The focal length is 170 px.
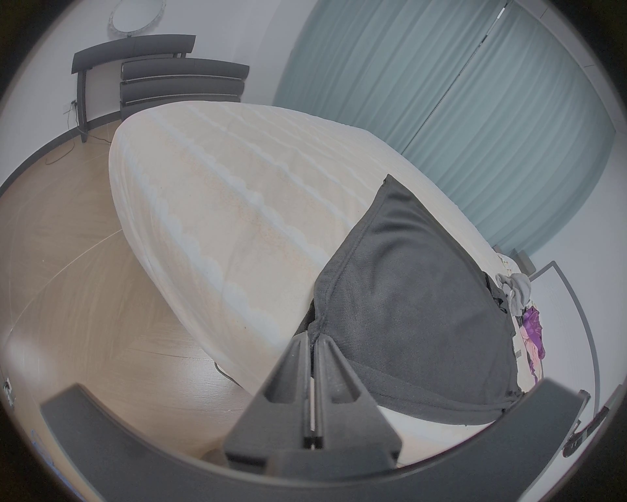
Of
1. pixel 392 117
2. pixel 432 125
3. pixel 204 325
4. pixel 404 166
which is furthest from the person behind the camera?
pixel 392 117

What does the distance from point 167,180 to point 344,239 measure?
20.1 cm

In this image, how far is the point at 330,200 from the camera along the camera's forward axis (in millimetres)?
218

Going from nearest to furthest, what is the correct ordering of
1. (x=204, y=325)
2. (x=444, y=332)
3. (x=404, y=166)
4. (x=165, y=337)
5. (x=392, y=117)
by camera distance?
(x=204, y=325)
(x=444, y=332)
(x=165, y=337)
(x=404, y=166)
(x=392, y=117)

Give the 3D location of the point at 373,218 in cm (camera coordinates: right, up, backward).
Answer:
(8.3, 4.4, -22.3)

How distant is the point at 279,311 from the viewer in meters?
0.12

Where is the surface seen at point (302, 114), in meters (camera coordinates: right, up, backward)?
(-0.040, 0.512, -0.527)

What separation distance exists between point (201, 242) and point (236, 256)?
0.105 feet

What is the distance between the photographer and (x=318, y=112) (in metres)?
1.48

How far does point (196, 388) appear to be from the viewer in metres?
0.30

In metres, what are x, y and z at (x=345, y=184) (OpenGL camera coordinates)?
(0.054, 0.111, -0.269)

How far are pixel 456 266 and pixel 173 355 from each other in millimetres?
690

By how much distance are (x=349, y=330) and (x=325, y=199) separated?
6.19 inches

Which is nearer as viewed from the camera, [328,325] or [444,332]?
[328,325]

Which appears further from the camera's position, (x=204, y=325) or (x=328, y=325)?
(x=204, y=325)

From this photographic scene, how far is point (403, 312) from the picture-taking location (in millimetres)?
155

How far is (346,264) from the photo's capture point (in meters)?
0.16

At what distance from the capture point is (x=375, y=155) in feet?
1.77

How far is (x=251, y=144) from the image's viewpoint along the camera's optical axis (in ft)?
0.74

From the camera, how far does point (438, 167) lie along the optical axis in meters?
1.17

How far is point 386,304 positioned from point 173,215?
0.21 meters

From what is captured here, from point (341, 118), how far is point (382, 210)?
5.604ft

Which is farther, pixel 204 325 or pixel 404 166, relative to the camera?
pixel 404 166
